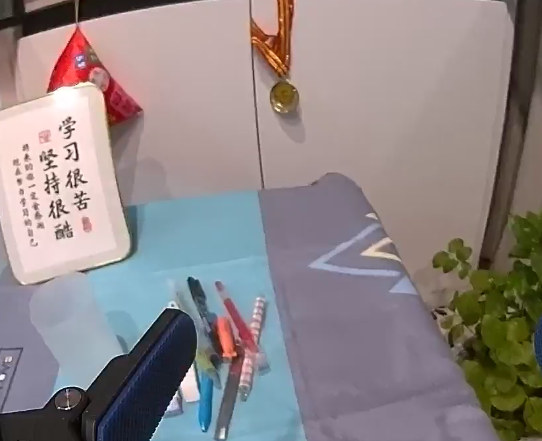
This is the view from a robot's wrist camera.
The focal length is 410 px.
What depth would a depth sensor at the camera report for the spot at (351, 338)? In centimetres, please. Roughly is fine. Format: JSON
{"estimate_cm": 39}
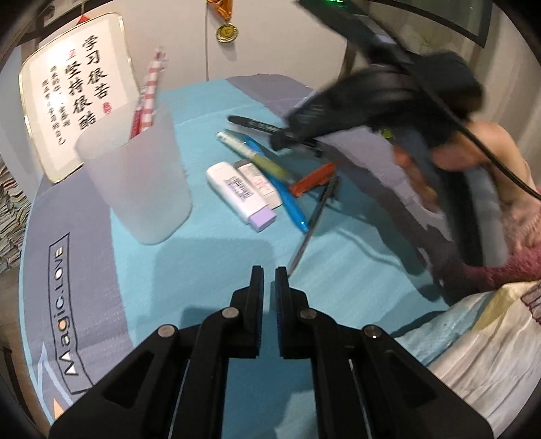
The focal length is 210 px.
What depth would a depth sensor at the camera report for the spot at (245, 346)? In centimetres, please. Roughly is fine. Format: JSON
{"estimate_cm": 7}
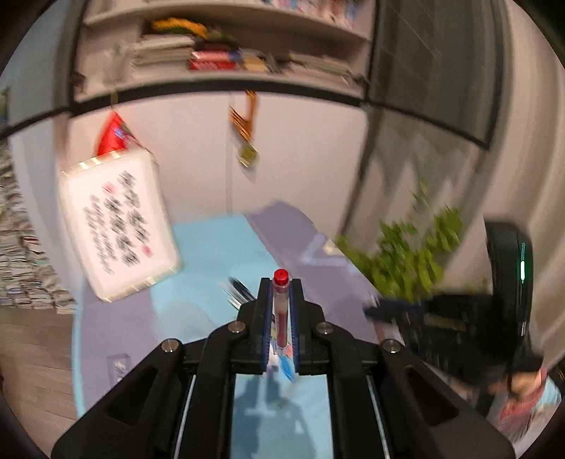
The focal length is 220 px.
What depth would a depth sensor at the camera report for the spot at (293, 372)? In centimetres, please. Roughly is fine. Format: JSON
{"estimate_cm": 26}
